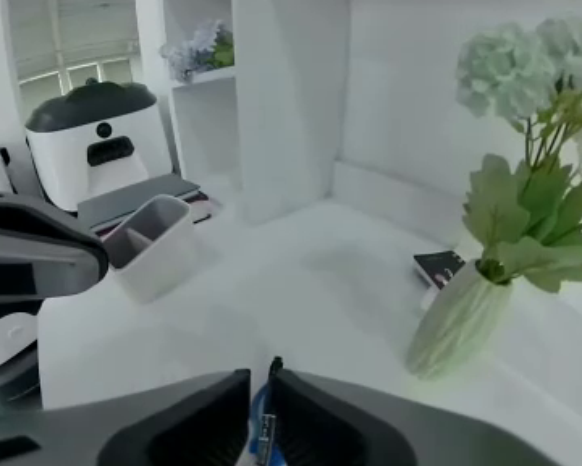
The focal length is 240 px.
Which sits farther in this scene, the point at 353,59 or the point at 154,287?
the point at 353,59

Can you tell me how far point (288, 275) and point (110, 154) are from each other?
791mm

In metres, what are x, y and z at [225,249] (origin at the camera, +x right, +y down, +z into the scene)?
(-0.101, 0.026, 0.368)

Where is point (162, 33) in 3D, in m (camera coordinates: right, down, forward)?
(-0.254, -0.424, 0.393)

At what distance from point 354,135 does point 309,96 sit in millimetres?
130

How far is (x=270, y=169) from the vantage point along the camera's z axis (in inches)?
15.77

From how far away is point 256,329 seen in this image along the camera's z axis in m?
0.25

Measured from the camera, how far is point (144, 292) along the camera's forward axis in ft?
0.84

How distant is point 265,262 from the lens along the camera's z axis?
13.56 inches

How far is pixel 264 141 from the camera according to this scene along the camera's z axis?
36.7 centimetres

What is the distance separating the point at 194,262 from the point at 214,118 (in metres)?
0.40

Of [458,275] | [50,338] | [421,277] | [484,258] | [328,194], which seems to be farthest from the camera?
[328,194]

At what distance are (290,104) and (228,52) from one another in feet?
0.46

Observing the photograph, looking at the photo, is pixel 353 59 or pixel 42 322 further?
pixel 353 59

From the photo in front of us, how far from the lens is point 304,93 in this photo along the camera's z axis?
385 millimetres

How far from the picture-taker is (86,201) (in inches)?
15.07

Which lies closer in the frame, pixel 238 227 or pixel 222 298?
pixel 222 298

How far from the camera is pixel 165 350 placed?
21.5cm

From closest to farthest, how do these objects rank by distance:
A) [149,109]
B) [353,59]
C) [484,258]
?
[484,258]
[353,59]
[149,109]

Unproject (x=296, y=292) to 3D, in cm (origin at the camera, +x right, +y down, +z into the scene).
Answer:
(0.8, 7.3, 29.9)

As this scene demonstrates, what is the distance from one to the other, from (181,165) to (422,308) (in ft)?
1.87

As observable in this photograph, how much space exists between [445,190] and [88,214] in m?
0.61

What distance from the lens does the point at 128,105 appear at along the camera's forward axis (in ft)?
2.28
